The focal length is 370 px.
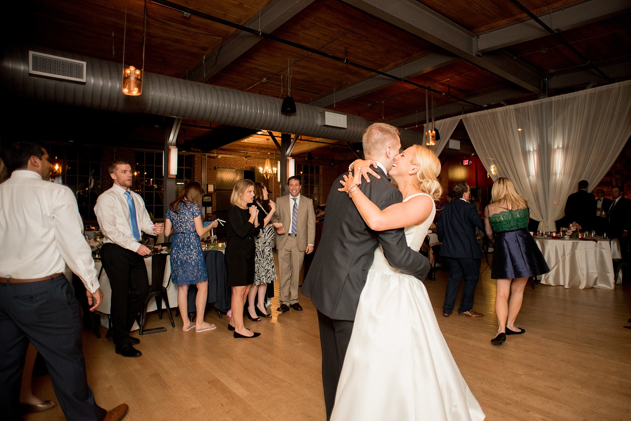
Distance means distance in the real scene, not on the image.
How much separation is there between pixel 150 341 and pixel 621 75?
28.2 ft

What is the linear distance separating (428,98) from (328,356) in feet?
26.6

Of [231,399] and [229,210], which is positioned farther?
[229,210]

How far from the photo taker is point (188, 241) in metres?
3.89

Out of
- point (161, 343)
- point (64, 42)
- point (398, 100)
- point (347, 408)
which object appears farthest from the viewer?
point (398, 100)

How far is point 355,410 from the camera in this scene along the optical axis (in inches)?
61.5

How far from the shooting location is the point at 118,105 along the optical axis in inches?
189

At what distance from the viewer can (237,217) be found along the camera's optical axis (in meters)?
3.65

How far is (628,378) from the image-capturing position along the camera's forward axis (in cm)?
278

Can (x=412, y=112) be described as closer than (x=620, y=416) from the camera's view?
No

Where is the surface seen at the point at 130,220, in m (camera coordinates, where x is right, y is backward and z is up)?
(-1.74, -3.45, -0.10)

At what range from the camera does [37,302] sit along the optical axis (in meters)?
1.89

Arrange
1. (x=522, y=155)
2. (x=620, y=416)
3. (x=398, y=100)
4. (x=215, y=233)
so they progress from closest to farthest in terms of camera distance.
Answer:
(x=620, y=416)
(x=522, y=155)
(x=398, y=100)
(x=215, y=233)

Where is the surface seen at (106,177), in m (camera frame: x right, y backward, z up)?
(-6.64, -11.67, 1.06)

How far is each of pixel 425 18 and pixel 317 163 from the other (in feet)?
40.4

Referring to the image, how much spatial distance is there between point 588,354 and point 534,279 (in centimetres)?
301

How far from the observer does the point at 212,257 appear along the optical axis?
440 centimetres

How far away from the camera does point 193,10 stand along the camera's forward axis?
12.5ft

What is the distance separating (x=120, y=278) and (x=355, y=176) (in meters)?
2.69

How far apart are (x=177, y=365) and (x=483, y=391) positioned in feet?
7.84

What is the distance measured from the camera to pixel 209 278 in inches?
174

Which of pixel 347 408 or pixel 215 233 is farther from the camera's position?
pixel 215 233

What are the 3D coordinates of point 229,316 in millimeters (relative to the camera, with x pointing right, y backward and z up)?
(-1021, -4383, -1267)
